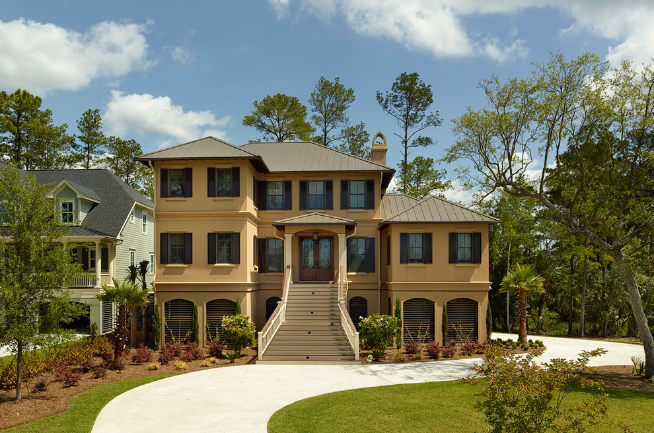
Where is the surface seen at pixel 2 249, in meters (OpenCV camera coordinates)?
(-8.56, 0.88, 12.32)

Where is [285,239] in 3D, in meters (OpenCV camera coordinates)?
(-2.04, 1.11, 22.70)

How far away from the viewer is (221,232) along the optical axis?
71.3 ft

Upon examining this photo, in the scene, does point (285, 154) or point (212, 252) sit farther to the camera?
point (285, 154)

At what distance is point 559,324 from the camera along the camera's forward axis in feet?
128

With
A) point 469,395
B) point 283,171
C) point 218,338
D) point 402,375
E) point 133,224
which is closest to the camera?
point 469,395

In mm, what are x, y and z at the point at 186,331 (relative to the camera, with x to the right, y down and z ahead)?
(-6514, 5349, 21672)

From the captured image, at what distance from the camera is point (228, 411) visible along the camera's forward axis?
11.2 m

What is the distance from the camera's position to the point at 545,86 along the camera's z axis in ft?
58.1

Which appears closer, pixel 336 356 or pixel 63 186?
pixel 336 356

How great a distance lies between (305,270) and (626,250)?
15.2m

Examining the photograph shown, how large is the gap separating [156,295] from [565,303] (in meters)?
30.9

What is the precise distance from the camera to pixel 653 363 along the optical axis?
15594 millimetres

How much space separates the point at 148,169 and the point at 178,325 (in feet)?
84.4

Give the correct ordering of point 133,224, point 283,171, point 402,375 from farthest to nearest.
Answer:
point 133,224 → point 283,171 → point 402,375

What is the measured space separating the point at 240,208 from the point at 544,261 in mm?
24585

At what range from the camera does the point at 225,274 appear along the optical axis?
2161cm

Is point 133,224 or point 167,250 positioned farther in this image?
point 133,224

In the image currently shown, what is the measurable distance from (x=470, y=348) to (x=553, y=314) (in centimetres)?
2078

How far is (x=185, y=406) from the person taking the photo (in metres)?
11.6

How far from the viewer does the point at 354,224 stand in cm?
2208

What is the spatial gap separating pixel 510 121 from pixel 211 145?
1335cm

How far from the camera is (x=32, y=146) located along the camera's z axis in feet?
130
